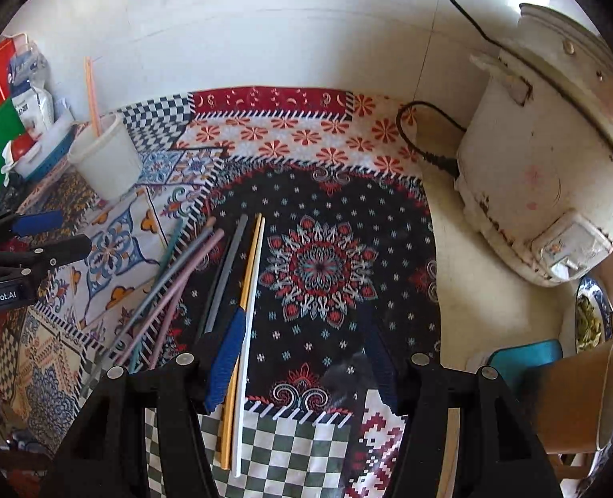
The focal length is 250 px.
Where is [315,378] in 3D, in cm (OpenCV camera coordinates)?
(0.7, 10.0, 17.2)

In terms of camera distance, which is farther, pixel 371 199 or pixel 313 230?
pixel 371 199

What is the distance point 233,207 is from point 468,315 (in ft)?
0.865

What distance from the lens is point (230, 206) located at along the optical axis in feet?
0.825

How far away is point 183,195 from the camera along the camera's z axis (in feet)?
0.854

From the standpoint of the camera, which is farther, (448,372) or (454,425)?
(454,425)

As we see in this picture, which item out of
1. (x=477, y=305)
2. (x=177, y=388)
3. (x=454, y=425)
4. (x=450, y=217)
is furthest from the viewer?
(x=450, y=217)

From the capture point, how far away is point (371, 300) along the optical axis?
204 millimetres

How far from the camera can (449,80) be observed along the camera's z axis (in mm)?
246

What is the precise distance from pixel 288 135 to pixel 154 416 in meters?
0.356

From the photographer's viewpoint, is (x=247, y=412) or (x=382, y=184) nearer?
(x=247, y=412)

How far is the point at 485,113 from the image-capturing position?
7.14 inches

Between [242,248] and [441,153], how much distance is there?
0.301 metres

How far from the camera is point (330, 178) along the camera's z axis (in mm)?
270

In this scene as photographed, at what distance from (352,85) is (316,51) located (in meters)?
0.073

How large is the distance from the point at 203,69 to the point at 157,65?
89 millimetres

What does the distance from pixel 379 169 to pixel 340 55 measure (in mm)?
171

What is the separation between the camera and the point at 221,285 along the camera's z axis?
0.205 m

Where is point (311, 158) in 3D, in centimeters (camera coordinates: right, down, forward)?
(0.6, -11.1, 28.9)

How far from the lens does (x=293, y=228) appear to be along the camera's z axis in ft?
0.784

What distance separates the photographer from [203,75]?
29.1 centimetres

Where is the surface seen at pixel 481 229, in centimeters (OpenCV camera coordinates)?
(19.4, -2.2, 22.2)

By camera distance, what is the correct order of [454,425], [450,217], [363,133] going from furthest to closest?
[363,133] > [450,217] > [454,425]
